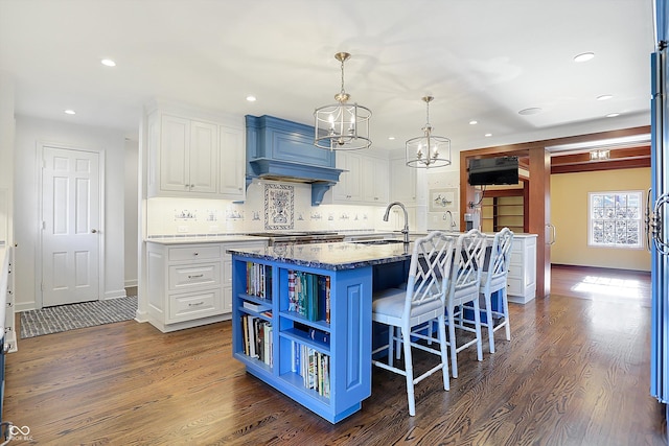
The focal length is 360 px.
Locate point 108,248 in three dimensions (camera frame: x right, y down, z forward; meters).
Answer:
(-3.16, 0.35, 5.01)

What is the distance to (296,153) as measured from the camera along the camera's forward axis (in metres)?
4.77

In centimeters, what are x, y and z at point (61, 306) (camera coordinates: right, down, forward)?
(-347, 106, 456)

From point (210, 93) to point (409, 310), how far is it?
2.93 meters

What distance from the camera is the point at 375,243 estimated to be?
3.42 m

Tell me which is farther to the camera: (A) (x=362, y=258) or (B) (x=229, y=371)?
(B) (x=229, y=371)

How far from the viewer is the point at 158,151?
376 centimetres

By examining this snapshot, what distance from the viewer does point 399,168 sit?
6590 mm

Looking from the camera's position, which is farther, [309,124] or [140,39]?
[309,124]

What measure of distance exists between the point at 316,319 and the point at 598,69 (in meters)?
3.22

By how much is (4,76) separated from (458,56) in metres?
3.78

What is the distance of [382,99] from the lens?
3.85 meters

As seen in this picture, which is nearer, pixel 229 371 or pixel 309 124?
pixel 229 371

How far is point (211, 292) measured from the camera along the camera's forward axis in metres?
3.78

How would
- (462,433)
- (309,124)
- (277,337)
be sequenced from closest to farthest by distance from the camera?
(462,433)
(277,337)
(309,124)

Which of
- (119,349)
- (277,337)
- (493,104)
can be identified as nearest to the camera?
(277,337)

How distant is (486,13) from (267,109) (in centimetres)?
260

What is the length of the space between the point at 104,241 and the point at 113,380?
3125 millimetres

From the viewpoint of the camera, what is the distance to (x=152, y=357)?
112 inches

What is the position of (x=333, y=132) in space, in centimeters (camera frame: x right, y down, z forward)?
(0, -69, 274)

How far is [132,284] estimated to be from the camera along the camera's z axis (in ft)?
18.8

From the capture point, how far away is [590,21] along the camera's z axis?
236 centimetres

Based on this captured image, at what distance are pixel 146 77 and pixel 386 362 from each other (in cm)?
320
